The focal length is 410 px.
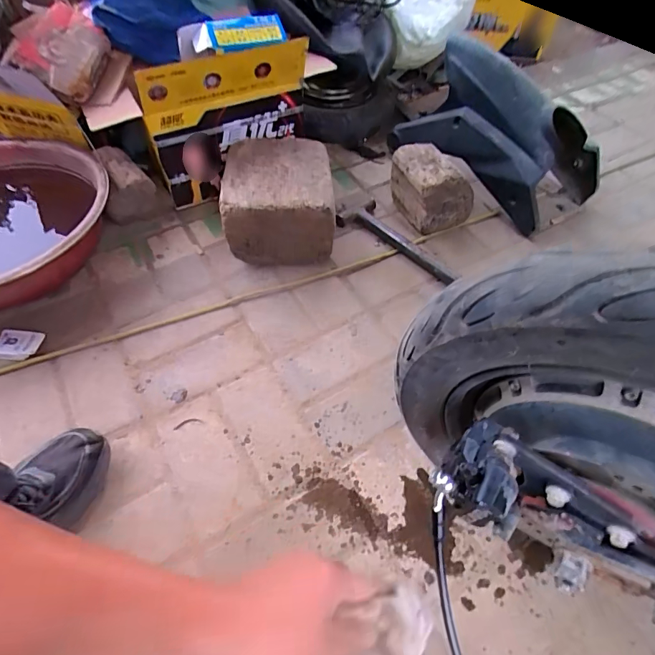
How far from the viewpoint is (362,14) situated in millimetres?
883

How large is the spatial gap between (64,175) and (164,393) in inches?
18.76

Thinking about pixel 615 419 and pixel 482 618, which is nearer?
pixel 615 419

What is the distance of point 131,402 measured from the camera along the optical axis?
2.002ft

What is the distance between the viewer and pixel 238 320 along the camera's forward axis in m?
0.700

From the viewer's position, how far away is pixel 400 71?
1.046 metres

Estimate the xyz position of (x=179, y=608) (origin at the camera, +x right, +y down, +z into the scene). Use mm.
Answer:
(-93, 177, 255)

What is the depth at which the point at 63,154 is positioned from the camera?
732mm

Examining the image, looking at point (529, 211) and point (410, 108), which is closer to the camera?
point (529, 211)

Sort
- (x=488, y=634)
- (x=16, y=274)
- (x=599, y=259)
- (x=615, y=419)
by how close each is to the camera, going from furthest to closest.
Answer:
(x=16, y=274), (x=488, y=634), (x=615, y=419), (x=599, y=259)

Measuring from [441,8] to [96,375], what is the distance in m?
1.079

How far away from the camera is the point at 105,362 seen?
0.645 m

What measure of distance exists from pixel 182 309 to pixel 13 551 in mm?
498

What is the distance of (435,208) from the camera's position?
76.3 cm

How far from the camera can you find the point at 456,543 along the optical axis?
0.514 meters

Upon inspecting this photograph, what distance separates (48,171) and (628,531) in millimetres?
970

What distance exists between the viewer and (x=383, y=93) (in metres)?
0.940

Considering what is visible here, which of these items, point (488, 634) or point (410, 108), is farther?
point (410, 108)

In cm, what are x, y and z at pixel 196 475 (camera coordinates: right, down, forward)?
(-17.8, 20.1, 55.3)

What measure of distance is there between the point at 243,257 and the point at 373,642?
586 mm

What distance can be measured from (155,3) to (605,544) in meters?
0.960

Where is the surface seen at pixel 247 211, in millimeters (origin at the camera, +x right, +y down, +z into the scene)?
(-128, -187, 652)

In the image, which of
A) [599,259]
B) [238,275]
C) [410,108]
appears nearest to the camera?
[599,259]
